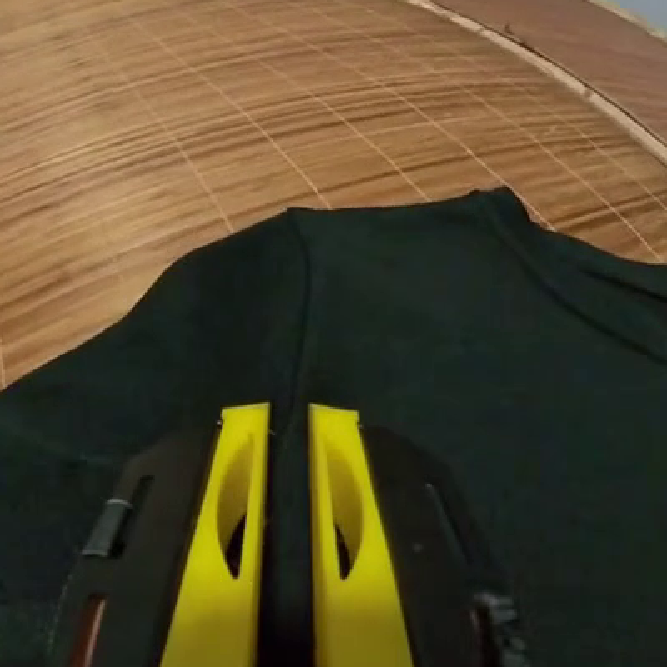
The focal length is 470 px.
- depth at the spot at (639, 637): 145 mm.
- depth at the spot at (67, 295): 226 mm.
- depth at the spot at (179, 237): 255 mm.
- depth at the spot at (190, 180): 289 mm.
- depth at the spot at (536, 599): 153 mm.
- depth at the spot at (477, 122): 370 mm.
